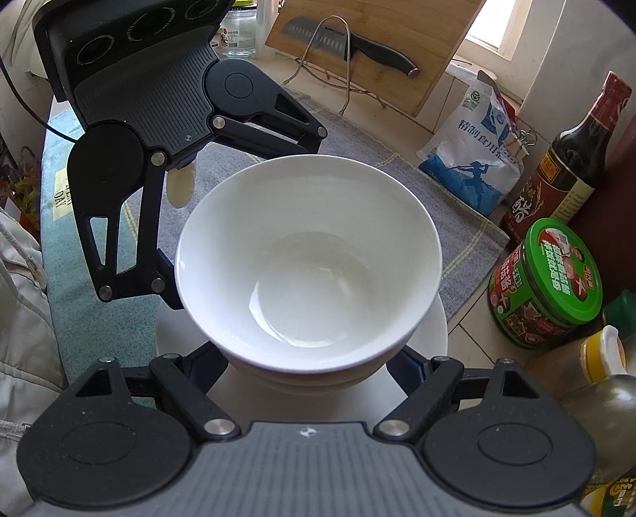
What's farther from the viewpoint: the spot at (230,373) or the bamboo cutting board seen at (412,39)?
bamboo cutting board seen at (412,39)
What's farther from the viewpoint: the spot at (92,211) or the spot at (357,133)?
spot at (357,133)
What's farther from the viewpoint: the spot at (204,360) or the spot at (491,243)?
spot at (491,243)
